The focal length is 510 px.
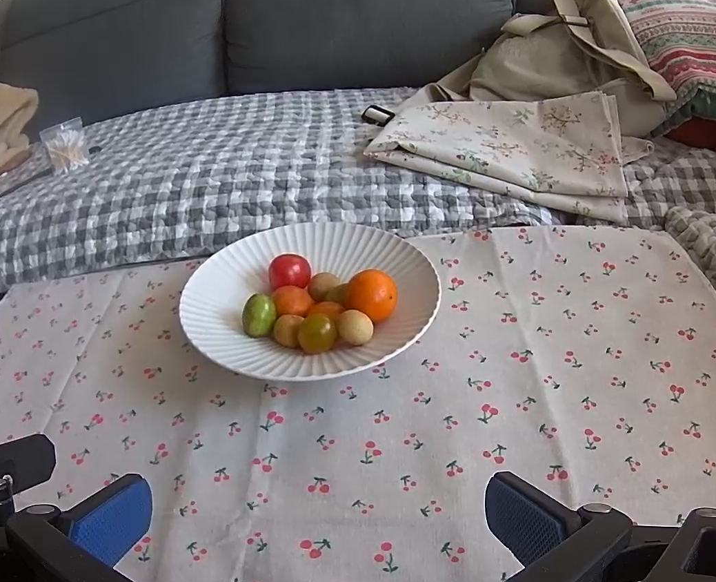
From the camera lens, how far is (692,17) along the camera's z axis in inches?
23.15

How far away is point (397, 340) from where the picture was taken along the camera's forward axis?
37.9cm

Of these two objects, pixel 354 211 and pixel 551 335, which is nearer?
pixel 551 335

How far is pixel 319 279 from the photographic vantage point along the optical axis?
1.498 feet

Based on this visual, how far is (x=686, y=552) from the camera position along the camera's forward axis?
0.063 metres

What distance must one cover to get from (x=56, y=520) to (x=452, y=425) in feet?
0.989

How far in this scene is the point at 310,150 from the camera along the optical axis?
64.0cm

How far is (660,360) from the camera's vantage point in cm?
36.9

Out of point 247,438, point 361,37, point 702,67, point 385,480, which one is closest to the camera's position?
point 385,480

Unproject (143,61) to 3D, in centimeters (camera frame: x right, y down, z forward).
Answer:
(-44.3, -50.5, 95.6)

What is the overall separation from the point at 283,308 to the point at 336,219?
0.159 meters

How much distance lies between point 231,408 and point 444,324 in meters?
0.192

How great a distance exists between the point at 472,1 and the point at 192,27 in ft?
1.854

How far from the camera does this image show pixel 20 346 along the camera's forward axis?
466 millimetres

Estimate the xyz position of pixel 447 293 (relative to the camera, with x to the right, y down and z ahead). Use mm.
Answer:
(83, 1, 476)

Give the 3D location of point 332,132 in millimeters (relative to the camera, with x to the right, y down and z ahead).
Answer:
(-33, -227, 709)

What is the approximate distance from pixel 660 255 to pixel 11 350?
0.690 metres

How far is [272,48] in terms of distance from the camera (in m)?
0.937

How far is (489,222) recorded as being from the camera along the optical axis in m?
0.530

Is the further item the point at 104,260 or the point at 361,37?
the point at 361,37

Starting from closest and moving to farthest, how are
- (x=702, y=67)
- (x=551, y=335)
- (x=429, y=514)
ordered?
(x=429, y=514)
(x=551, y=335)
(x=702, y=67)

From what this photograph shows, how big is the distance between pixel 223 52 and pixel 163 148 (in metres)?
0.401

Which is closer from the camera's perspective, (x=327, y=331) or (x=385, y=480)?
(x=385, y=480)
